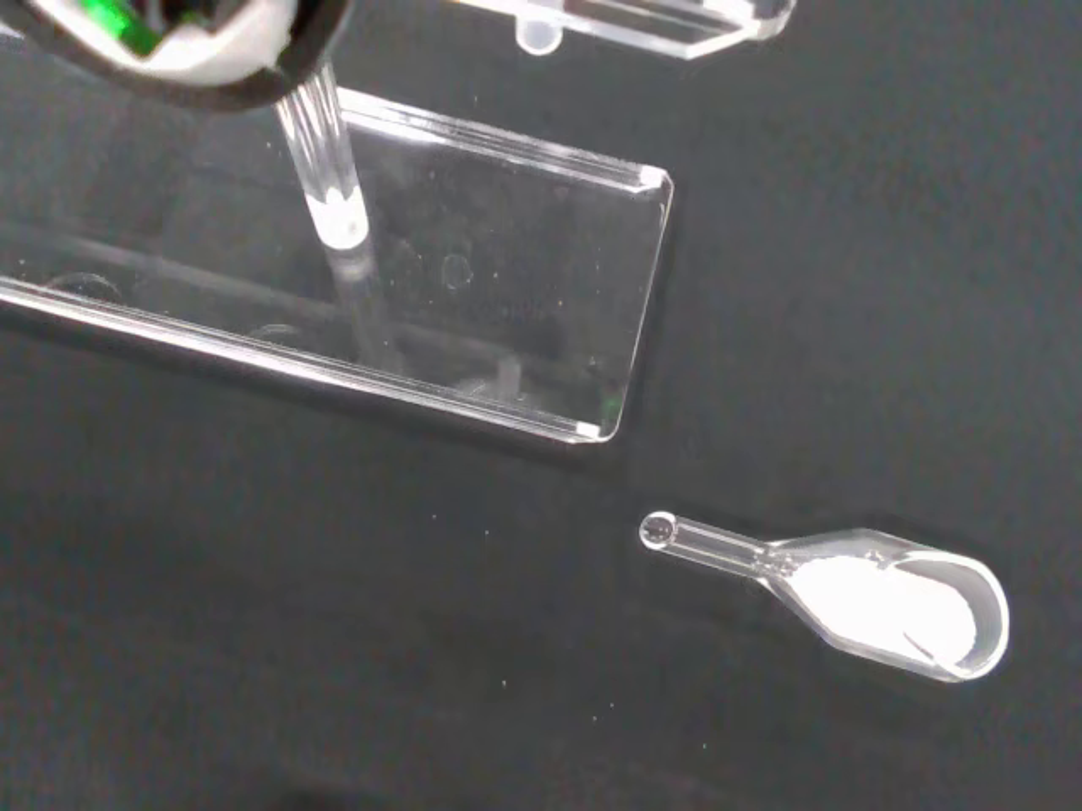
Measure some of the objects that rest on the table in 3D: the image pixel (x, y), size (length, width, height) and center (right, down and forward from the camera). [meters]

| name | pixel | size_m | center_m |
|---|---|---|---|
| clear glass weighing funnel | [873, 595] | [0.106, 0.033, 0.022] | [0.082, 0.051, 0.301] |

